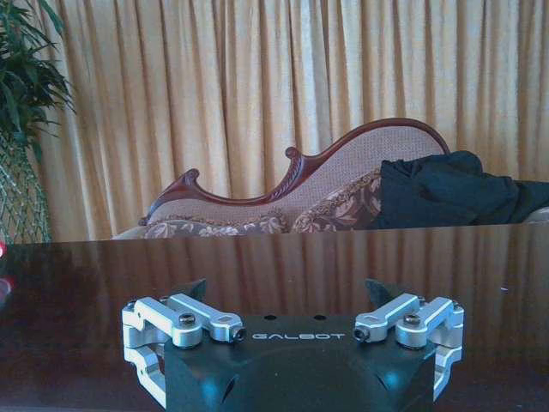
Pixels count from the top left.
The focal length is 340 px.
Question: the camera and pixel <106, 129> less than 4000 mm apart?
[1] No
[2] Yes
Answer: 2

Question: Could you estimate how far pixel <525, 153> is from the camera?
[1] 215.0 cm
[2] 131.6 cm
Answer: 1

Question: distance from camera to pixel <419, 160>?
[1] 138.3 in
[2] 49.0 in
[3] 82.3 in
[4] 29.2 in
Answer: 2

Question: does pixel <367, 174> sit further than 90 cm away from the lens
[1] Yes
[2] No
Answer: 1

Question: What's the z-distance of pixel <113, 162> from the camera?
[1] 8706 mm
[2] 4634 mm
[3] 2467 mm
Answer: 3

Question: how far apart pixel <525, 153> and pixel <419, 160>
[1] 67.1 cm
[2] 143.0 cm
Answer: 2

